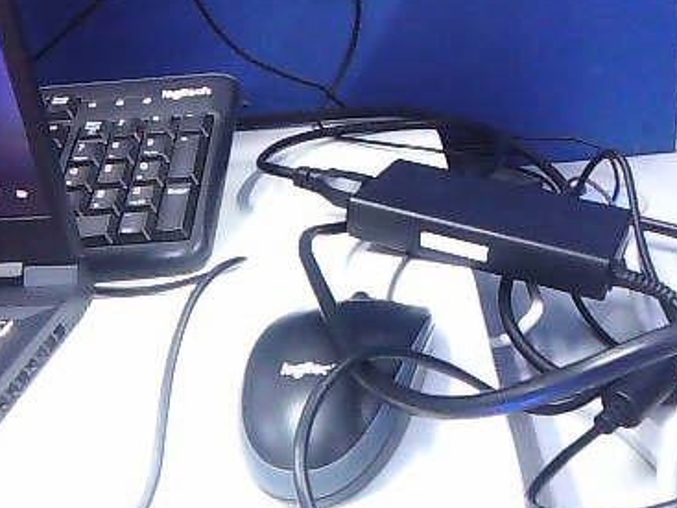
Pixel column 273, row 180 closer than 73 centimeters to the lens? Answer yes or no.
Yes.
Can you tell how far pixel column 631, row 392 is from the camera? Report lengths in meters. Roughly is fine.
0.31 meters.
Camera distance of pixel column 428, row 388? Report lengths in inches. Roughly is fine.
11 inches.
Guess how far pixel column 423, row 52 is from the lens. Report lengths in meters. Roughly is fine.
0.61 meters.
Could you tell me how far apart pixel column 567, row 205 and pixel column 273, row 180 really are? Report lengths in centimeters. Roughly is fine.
19 centimeters.
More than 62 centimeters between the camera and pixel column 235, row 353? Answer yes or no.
No.
